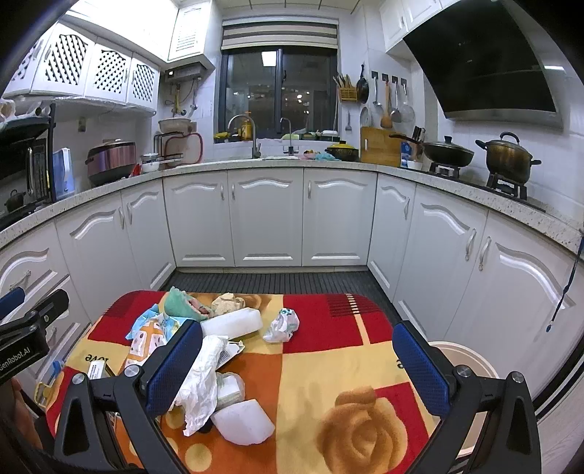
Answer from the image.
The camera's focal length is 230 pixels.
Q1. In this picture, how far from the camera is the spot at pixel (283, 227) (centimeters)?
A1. About 143.0 cm

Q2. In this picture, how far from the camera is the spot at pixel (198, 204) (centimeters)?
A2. About 132.9 cm

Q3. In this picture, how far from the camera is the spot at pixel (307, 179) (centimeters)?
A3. About 130.3 cm

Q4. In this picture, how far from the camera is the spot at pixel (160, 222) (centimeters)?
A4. About 126.4 cm

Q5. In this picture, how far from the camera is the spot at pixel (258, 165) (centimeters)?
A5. About 123.4 cm

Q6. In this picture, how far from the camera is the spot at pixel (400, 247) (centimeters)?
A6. About 106.5 cm

